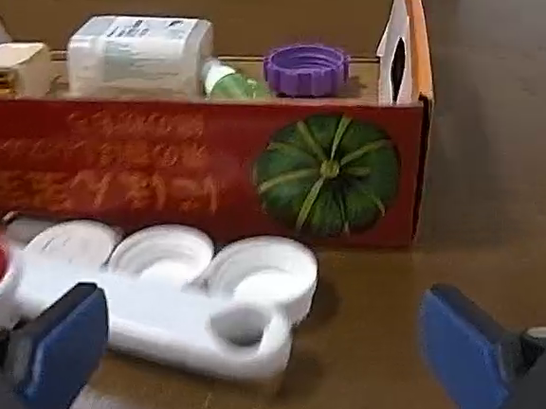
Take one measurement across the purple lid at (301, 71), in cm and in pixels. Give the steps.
True size ≈ 5.4 cm
Edges: (262, 71), (349, 71)
Size in the image = 349 - 262 = 87 px
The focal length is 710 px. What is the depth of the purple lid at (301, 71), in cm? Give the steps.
Distance from the camera = focal length × true size / size in the image = 710 × 5.4 / 87 = 44.1 cm
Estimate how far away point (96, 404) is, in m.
0.224
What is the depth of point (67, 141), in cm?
29.3
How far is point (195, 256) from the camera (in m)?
0.281
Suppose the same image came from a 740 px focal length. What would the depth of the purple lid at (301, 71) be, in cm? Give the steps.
Distance from the camera = focal length × true size / size in the image = 740 × 5.4 / 87 = 45.9 cm
